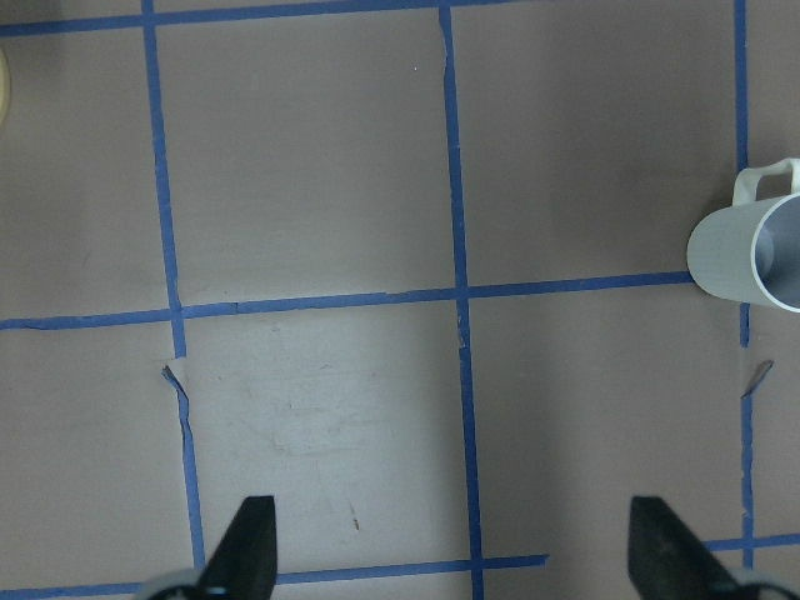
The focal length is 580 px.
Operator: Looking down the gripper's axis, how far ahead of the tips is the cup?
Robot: The cup is 248 millimetres ahead.
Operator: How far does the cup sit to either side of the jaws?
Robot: Maybe 223 millimetres to the right.
